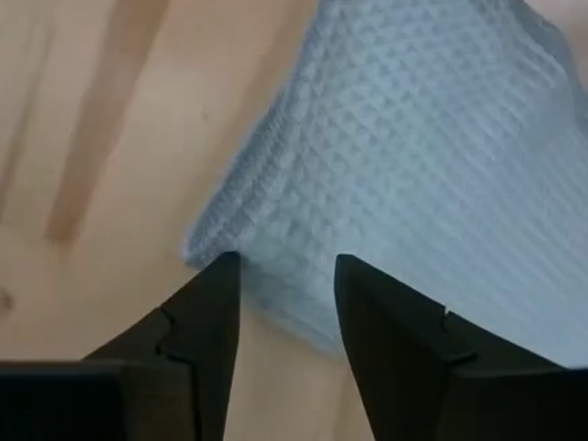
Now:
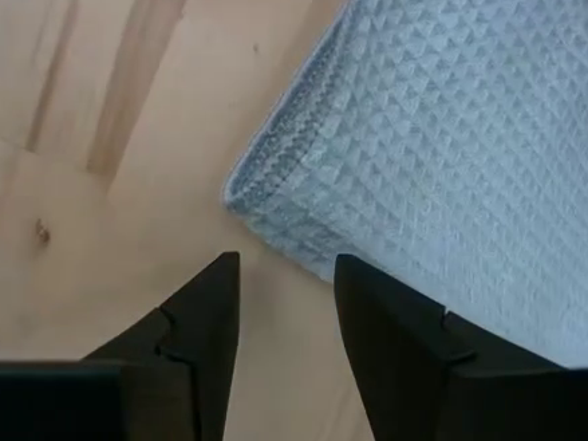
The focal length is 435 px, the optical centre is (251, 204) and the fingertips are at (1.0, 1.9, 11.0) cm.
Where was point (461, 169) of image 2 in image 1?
[408, 214]
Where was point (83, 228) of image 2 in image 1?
[45, 293]
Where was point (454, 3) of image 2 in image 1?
[388, 67]
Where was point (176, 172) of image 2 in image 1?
[134, 235]
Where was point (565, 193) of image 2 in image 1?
[513, 230]
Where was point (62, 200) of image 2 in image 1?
[24, 267]
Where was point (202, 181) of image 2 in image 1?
[160, 242]
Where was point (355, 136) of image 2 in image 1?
[303, 192]
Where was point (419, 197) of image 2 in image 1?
[370, 243]
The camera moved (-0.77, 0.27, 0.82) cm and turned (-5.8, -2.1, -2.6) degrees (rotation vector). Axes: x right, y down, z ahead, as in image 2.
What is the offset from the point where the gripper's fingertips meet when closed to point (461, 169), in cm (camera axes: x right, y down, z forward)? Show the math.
Same point in image 1: (408, 214)
Lens distortion: small
Without the rotation = (408, 214) rotated by (5.8, 2.1, 2.6) degrees = (427, 177)
Shift in x = 427 - 461 = -34 px
Pixels from centre = 427 - 251 = 176 px
Depth = (focal length * move right - pixels from centre * move ahead) / shift = (435 * (-0.77) - 176 * 0.82) / (-34) = (-334.95 - 144.32) / (-34) = -479.27 / (-34) = 14.1 cm
Right of the camera = (x - centre x) * depth / focal length = (461 - 251) * 14.1 / 435 = 6.8 cm
Down from the camera = (y - centre y) * depth / focal length = (169 - 204) * 14.1 / 435 = -1.1 cm
Offset = (right, down, depth) - fingertips = (6.8, -1.1, 14.1) - (1.0, 1.9, 11.0) = (5.8, -3.0, 3.1) cm
Is that point where the fingertips would close? no
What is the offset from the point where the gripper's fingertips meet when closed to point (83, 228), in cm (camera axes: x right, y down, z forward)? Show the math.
Same point in image 1: (45, 293)
Lens distortion: small
Without the rotation = (45, 293) rotated by (5.8, 2.1, 2.6) degrees = (64, 238)
Shift in x = 64 - 83 = -19 px
Pixels from centre = 64 - 251 = -187 px
Depth = (focal length * move right - pixels from centre * move ahead) / shift = (435 * (-0.77) - (-187) * 0.82) / (-19) = (-334.95 - (-153.34)) / (-19) = -181.61 / (-19) = 9.6 cm
Right of the camera = (x - centre x) * depth / focal length = (83 - 251) * 9.6 / 435 = -3.7 cm
Down from the camera = (y - centre y) * depth / focal length = (228 - 204) * 9.6 / 435 = 0.5 cm
Offset = (right, down, depth) - fingertips = (-3.7, 0.5, 9.6) - (1.0, 1.9, 11.0) = (-4.7, -1.4, -1.4) cm
Is that point where the fingertips would close? maybe
